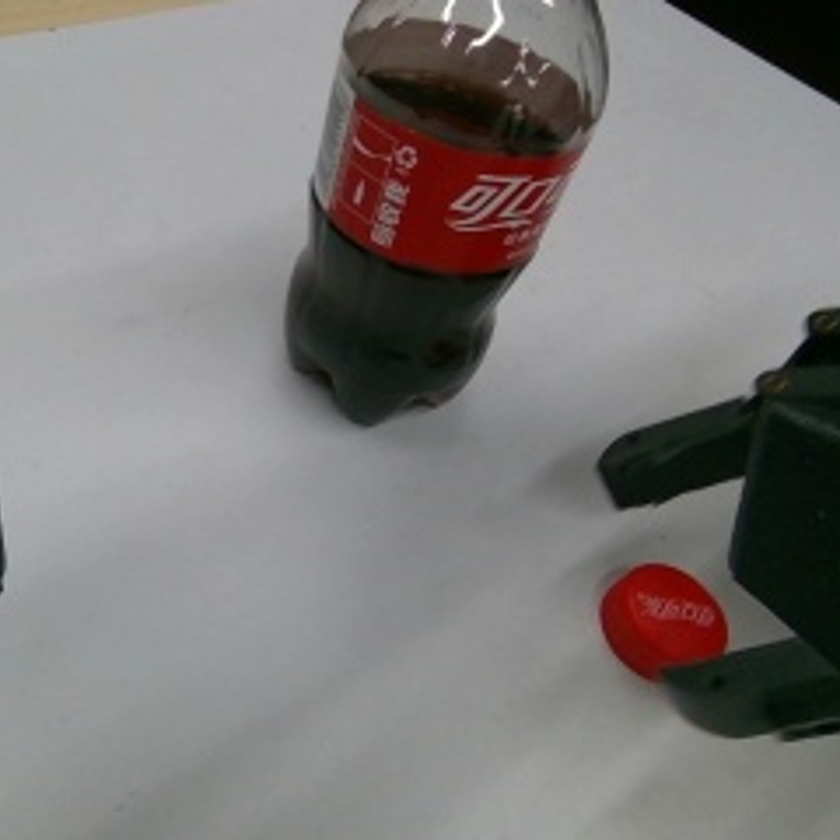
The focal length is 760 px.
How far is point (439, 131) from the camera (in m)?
0.16
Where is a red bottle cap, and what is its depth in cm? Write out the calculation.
Pixel: (663, 617)
Edge pixels: (610, 645), (707, 596)
Span in pixels = √((707 − 610)² + (645 − 596)²) = 109 px
Physical span ≈ 2.9 cm
Depth = focal length × physical span ÷ span in pixels = 760 × 2.9 ÷ 109 = 20.2 cm
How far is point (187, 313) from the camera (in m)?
0.25
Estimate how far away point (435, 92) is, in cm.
15.6
